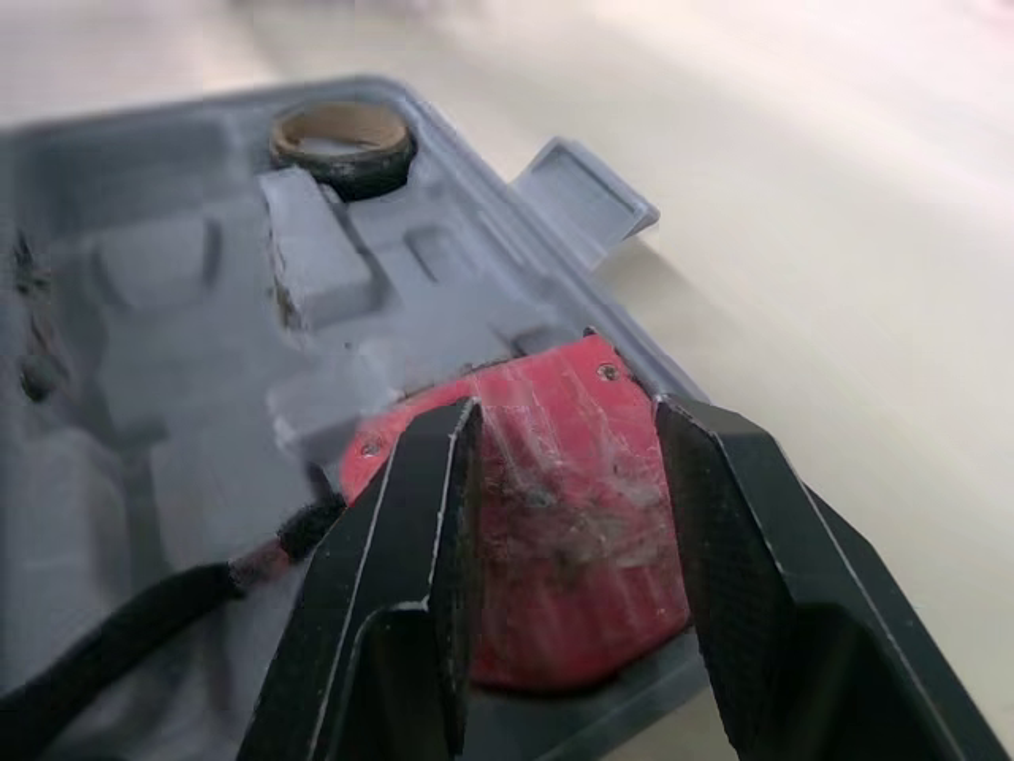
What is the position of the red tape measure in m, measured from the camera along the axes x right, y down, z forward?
(0.008, 0.020, 0.097)
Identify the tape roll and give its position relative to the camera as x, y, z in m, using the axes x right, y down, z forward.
(-0.047, -0.068, 0.176)
